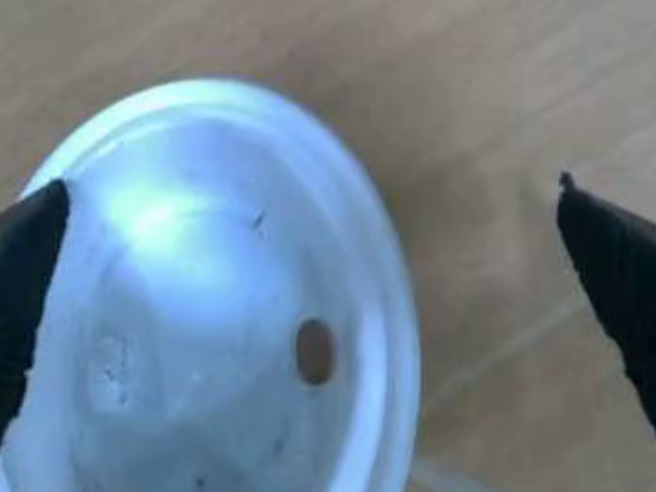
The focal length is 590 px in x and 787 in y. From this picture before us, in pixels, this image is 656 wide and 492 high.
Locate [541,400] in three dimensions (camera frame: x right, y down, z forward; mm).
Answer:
(49, 27, 144)

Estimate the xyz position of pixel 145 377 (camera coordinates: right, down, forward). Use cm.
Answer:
(-4.3, 2.3, 13.2)

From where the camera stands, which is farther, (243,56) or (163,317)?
(243,56)

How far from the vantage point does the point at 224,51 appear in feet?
0.532

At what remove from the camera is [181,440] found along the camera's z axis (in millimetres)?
131

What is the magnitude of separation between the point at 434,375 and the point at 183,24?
0.329 feet

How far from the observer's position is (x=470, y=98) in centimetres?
15.9

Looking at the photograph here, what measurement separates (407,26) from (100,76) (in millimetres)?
89

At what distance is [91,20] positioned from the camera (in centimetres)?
16.3

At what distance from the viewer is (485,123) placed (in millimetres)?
158

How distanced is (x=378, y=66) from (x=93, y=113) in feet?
0.267

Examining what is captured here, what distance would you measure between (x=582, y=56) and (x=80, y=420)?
0.478ft

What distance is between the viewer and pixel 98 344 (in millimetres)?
130

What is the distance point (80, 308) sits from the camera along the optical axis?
13.0 centimetres

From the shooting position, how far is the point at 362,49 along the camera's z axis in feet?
0.533

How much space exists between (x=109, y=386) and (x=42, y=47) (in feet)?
0.272

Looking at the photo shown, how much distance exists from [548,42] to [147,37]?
0.369 feet

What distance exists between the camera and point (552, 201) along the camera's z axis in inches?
6.07

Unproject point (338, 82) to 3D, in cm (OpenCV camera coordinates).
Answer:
(0.2, -3.4, 16.0)
